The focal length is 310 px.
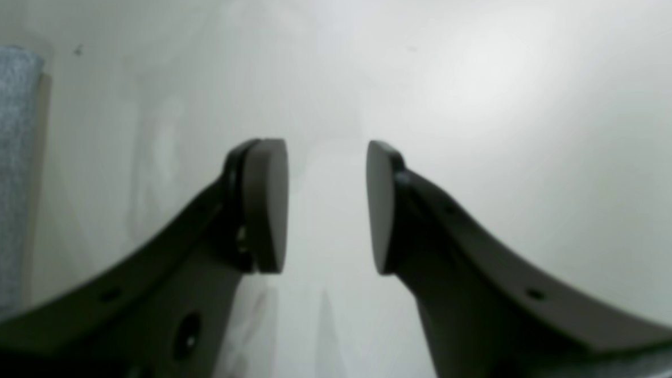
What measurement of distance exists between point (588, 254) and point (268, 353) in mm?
233

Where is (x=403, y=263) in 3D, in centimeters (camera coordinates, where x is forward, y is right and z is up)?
(9.2, 2.0, -2.2)

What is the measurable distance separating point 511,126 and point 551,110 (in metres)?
0.034

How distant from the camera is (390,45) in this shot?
0.218 m

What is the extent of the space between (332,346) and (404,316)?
52 mm

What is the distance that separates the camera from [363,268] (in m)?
0.206

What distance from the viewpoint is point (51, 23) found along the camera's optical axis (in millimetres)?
194

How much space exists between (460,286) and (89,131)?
22.9 cm

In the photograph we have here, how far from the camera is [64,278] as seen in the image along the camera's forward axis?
184mm

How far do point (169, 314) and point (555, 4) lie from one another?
0.312m

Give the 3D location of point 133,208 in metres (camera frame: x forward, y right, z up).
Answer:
(0.192, -0.127, -0.012)

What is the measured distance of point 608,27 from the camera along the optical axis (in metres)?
0.240

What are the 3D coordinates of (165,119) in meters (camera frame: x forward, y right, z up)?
(0.198, -0.110, 0.045)

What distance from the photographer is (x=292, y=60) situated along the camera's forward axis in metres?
0.210

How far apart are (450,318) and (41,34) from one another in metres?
0.280

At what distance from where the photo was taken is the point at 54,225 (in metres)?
0.185

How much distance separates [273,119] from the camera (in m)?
0.206

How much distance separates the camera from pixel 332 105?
21.2cm
